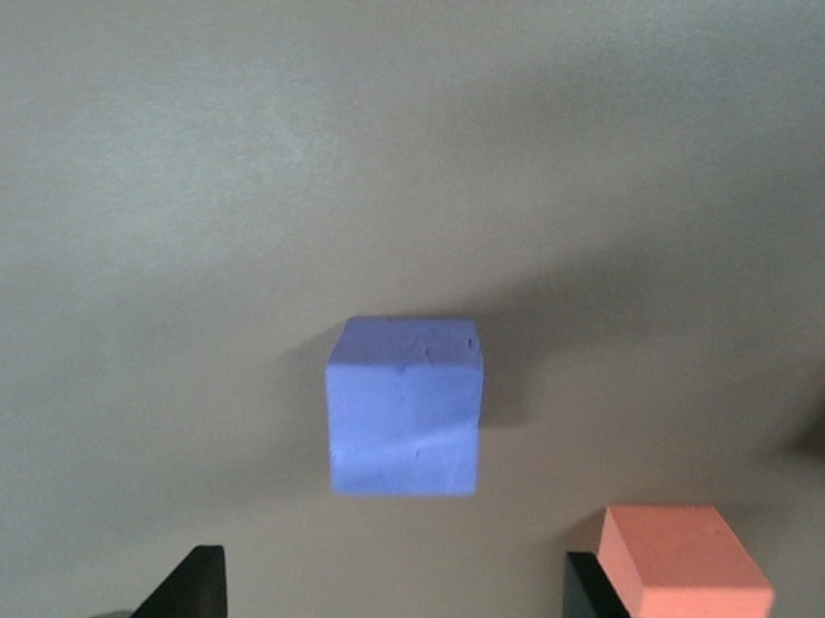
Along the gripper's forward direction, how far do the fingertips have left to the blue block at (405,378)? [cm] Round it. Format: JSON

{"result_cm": 6}

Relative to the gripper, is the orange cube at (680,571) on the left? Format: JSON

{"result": false}

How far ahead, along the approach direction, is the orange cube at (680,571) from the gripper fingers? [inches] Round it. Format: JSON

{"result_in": 4}

